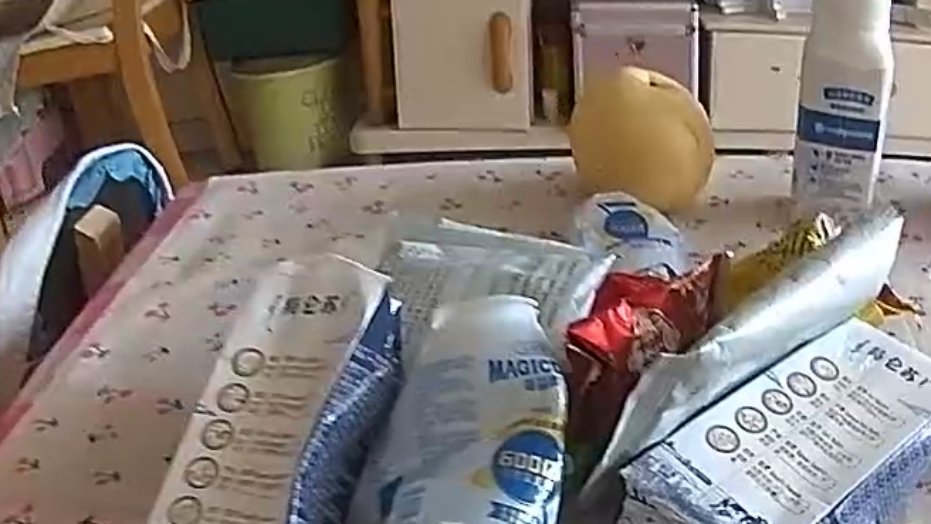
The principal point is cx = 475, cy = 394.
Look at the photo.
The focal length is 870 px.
What are the camera-frame x, y, z coordinates of the pear, in centimeters? The axes are x right, y down, z forward.
(9.1, -12.4, 43.8)
I need the 3D location of the white squashed bottle in the camera's coordinate frame (x right, y down, z forward). What is it in centimeters?
(0.6, 2.7, 23.9)
pos of the red wrapper relative to cam, x right, y down, z forward, in centimeters
(5.2, -1.2, 27.0)
